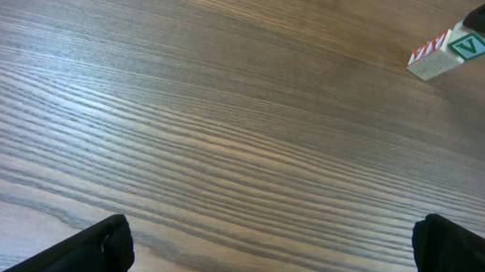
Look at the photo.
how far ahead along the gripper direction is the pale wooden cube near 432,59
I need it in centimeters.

I'd say 26.5 centimeters.

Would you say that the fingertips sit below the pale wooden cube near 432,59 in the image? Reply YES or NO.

YES.

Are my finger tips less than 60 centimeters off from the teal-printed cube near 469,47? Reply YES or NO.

YES

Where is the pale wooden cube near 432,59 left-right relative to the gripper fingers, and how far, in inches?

That's 6.9 inches to the right.

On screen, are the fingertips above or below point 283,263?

In the picture, the fingertips are above point 283,263.

